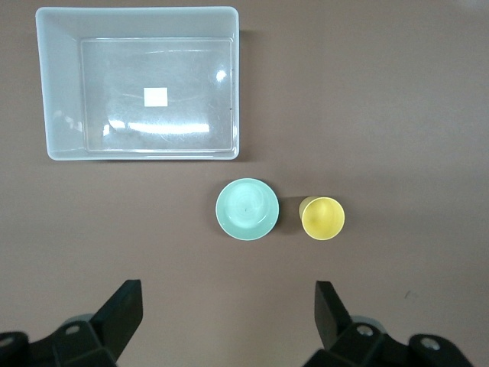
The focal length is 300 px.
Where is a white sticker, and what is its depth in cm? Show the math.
Pixel: (155, 95)
Edge pixels: (143, 97), (166, 97)
Size in pixels = 166 - 143 = 23 px
Physical size: about 4.5 cm
Depth = focal length * physical size / size in pixels = 300 * 4.5 / 23 = 58.7 cm
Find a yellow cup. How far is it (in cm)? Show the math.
Pixel: (322, 213)
Edge pixels: (321, 196), (321, 239)
Size in pixels = 239 - 196 = 43 px
Physical size: about 8.4 cm
Depth = focal length * physical size / size in pixels = 300 * 8.4 / 43 = 58.6 cm
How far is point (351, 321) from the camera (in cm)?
11.6
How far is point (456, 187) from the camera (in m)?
0.601
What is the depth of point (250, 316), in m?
0.627
